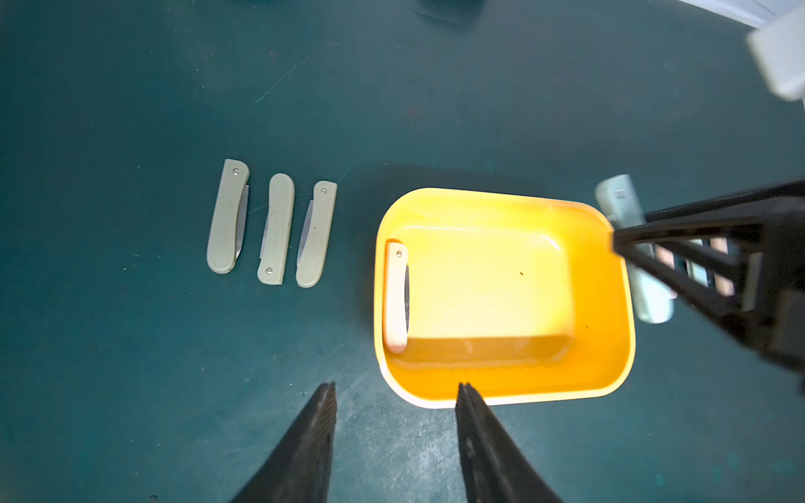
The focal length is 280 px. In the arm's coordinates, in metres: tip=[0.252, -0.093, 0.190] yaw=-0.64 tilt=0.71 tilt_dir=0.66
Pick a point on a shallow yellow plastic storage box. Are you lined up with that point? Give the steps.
Shallow yellow plastic storage box: pixel (521, 323)
Going straight down, the gripper lands at: (356, 343)
Gap right in the picture ≈ 0.172 m
Gap up in the picture ≈ 0.015 m
Picture right, in the arm's axes = (cos(yaw), sin(yaw)) = (cos(-0.64), sin(-0.64)) = (0.802, -0.597)
Picture up, in the arm's axes = (-sin(yaw), cos(yaw)) = (0.597, 0.802)
Move = gap right * picture right + gap up * picture up = 0.172 * (0.802, -0.597) + 0.015 * (0.597, 0.802) = (0.147, -0.091) m
Goal = tip + move = (0.252, -0.093) + (0.147, -0.091) = (0.399, -0.184) m
Length of the move = sqrt(0.147^2 + (-0.091)^2) = 0.173 m
Lined up (within 0.02 m)? 0.173 >= 0.02, so no
